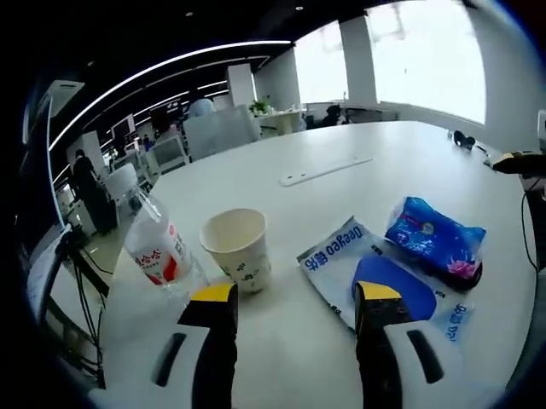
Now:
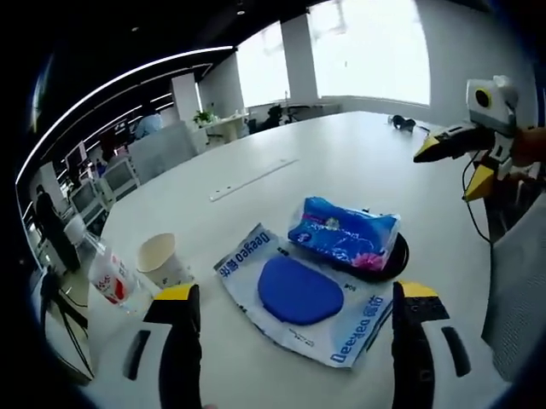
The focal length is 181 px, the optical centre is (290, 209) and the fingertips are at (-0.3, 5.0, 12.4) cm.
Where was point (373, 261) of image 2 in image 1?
[466, 269]
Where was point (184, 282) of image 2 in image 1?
[261, 272]
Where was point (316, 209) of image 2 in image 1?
[414, 210]
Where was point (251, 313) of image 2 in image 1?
[345, 315]
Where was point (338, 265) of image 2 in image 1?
[432, 270]
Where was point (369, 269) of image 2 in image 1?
[461, 277]
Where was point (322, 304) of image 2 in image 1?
[417, 308]
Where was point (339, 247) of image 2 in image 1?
[435, 252]
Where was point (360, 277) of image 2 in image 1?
[449, 284]
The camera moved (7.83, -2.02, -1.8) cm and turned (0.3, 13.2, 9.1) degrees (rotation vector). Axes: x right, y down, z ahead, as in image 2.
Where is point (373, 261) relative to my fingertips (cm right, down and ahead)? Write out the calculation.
In image 1: (466, 269)
Lens distortion: too large to triangulate
Depth ~ 17.9 cm
Right of the camera ~ 9.2 cm
Down from the camera ~ 5.7 cm
Offset = (right, down, depth) - fingertips = (9.2, 5.7, 17.9) - (-0.3, 5.0, 12.4) = (9.5, 0.7, 5.5) cm
Is that point where the fingertips would close? no
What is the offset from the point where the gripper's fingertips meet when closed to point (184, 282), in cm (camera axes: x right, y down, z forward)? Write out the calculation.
In image 1: (261, 272)
Lens distortion: too large to triangulate
Depth ~ 19.2 cm
Right of the camera ~ -13.8 cm
Down from the camera ~ 9.4 cm
Offset = (right, down, depth) - fingertips = (-13.8, 9.4, 19.2) - (-0.3, 5.0, 12.4) = (-13.5, 4.4, 6.8) cm
Is that point where the fingertips would close? no
